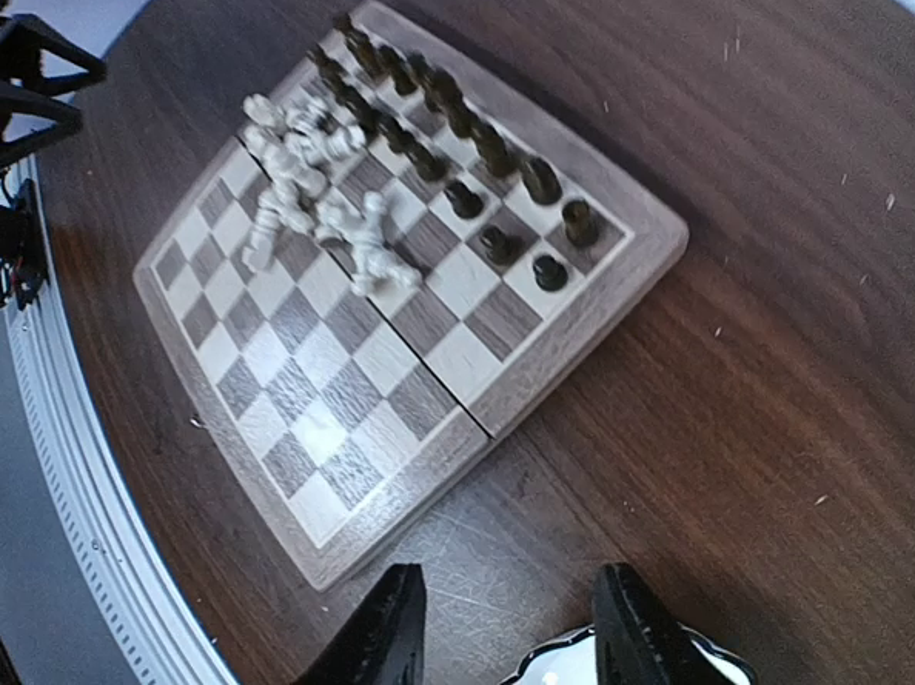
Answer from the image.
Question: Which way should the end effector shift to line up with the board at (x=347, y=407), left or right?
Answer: Left.

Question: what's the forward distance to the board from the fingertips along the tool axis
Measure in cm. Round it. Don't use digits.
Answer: Seventeen centimetres.

